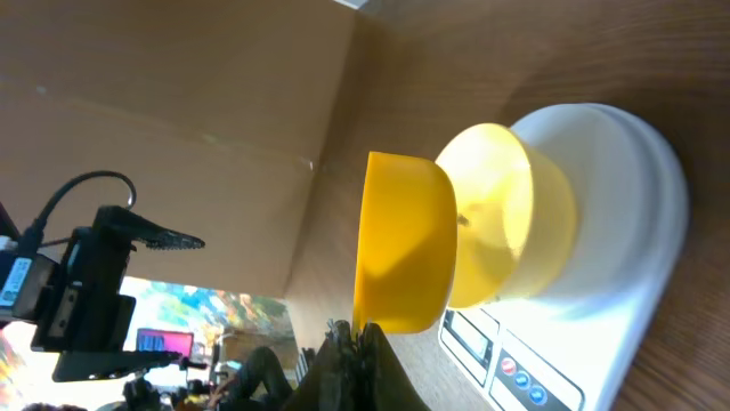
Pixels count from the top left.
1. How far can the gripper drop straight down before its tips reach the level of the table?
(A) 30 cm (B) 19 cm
B
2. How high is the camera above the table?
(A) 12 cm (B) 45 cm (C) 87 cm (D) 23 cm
D
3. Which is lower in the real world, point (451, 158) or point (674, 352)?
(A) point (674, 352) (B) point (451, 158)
A
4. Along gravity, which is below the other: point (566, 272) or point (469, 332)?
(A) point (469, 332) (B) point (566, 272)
A
